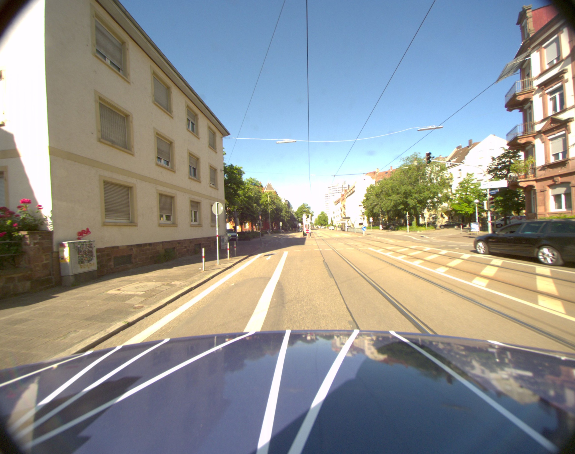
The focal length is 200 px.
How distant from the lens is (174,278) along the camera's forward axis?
7.33 m

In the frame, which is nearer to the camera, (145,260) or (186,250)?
(145,260)

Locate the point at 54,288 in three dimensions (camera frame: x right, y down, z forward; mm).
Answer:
(-6683, 1673, 5757)

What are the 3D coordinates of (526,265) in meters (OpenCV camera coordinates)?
(8.65, 1.33, 7.34)

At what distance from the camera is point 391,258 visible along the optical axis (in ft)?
34.0

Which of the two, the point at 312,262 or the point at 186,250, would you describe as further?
the point at 186,250

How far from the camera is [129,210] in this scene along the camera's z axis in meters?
8.43

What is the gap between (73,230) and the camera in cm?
633

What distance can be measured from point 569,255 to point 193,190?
641 inches

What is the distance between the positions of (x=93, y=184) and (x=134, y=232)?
2.30 metres

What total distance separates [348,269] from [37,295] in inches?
370

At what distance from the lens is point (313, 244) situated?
65.9ft

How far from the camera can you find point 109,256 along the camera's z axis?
7.36 meters

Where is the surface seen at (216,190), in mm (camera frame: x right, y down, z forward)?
(-5761, -3131, 16114)

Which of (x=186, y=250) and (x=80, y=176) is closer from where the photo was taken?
(x=80, y=176)

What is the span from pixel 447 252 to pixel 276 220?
5364 centimetres

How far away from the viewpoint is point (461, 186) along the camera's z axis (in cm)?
4550

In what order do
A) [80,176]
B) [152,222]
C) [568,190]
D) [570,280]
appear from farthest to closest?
[568,190] > [152,222] > [80,176] > [570,280]

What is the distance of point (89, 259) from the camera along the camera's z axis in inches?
252

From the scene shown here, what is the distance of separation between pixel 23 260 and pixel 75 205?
6.34 ft

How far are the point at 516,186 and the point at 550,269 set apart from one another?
16883 millimetres

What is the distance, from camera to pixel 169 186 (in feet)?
35.4

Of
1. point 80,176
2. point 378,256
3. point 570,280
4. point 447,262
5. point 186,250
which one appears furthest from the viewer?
point 186,250
